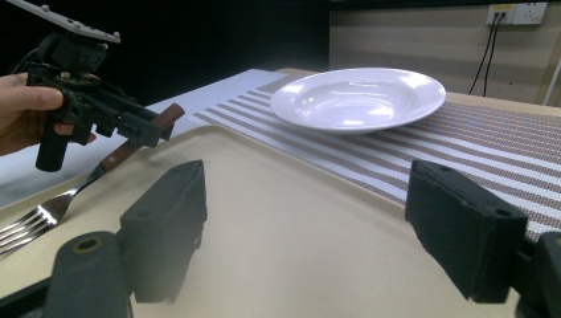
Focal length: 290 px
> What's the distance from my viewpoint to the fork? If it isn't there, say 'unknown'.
27.9 cm
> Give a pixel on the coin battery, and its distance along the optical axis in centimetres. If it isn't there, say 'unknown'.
unknown
